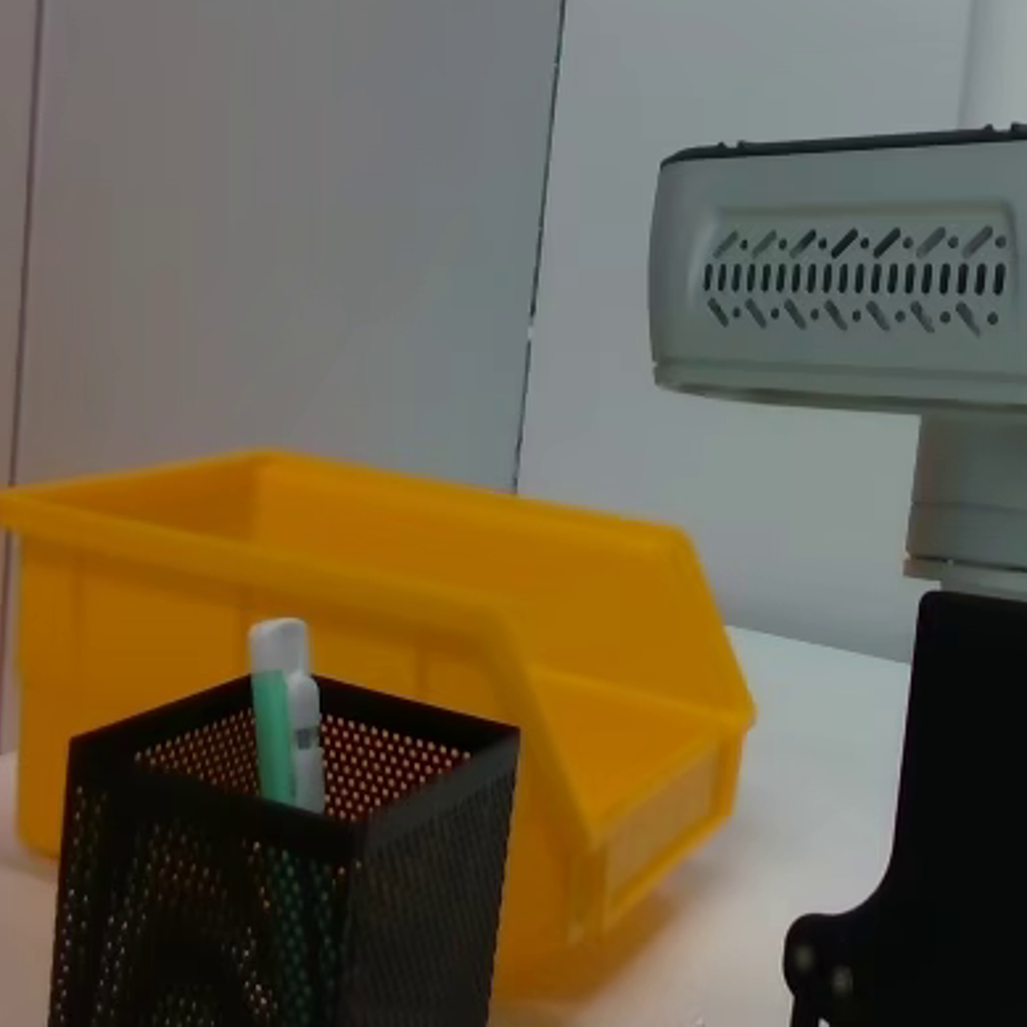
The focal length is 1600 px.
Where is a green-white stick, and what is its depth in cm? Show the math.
Location: (283, 719)
Edges: (253, 718), (317, 714)
Apparent size = sqrt((317 - 253)**2 + (718 - 714)**2) = 64 px
True size ~ 1.4 cm
Depth = focal length * true size / apparent size = 1600 * 1.4 / 64 = 35.0 cm
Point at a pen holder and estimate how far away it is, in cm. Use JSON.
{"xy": [283, 872], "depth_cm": 31.5}
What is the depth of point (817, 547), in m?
0.918
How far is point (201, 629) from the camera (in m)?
0.478
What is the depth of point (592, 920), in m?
0.443
